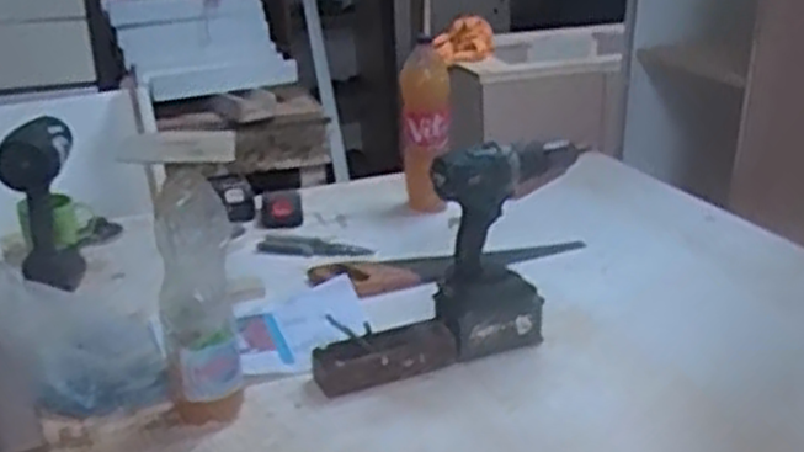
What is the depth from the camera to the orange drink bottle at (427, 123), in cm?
177.0
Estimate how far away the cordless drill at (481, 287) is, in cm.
129.5
